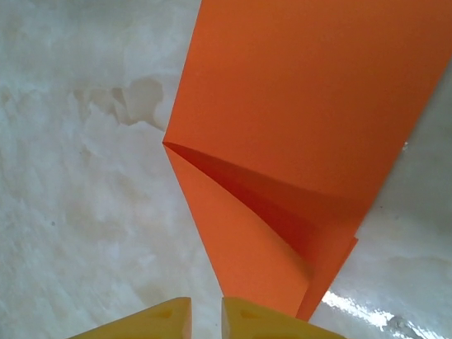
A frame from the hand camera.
(1) Operator check: the orange sheet located at 307,87 left or right of TCP? Answer in a sentence.
Solution: The lateral correction needed for the orange sheet located at 307,87 is to the right.
(2) Looking down the gripper's axis, how far ahead of the tips is the orange sheet located at 307,87? Answer in a sentence.
Solution: The remaining forward travel before the fingers are even with the orange sheet located at 307,87 is 6.3 cm.
(3) Based on the wrist camera, what up or down move of the end effector aligns it with the orange sheet located at 307,87? Answer in a sentence.
Solution: The gripper's vertical error to the orange sheet located at 307,87, expressed in its own frame, is 5.4 cm up.
